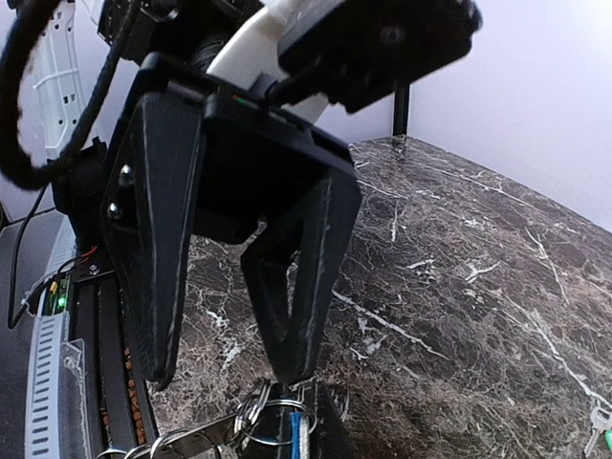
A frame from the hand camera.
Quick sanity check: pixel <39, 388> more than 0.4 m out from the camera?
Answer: no
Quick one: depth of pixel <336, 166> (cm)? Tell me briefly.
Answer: Along the camera's viewing axis, pixel <336, 166> is 12.8 cm out.
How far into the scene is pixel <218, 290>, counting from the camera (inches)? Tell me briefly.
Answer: The camera sees pixel <218, 290> at a depth of 13.5 in.
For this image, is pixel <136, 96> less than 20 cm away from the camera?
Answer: yes
